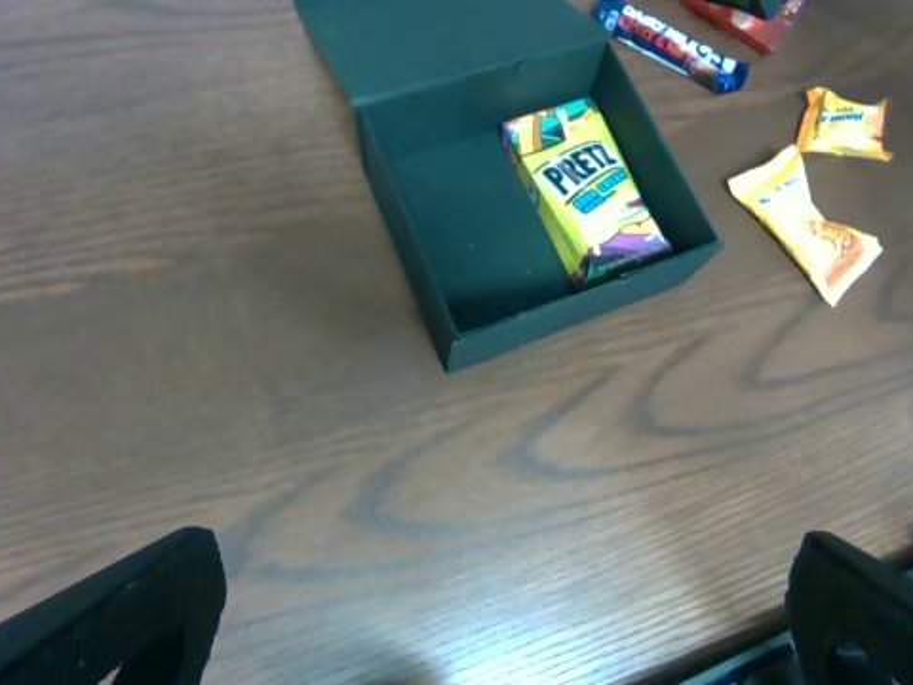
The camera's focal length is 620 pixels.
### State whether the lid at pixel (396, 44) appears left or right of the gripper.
Left

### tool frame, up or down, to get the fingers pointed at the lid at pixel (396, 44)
Up

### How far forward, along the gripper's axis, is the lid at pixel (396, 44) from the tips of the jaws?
Around 433 millimetres

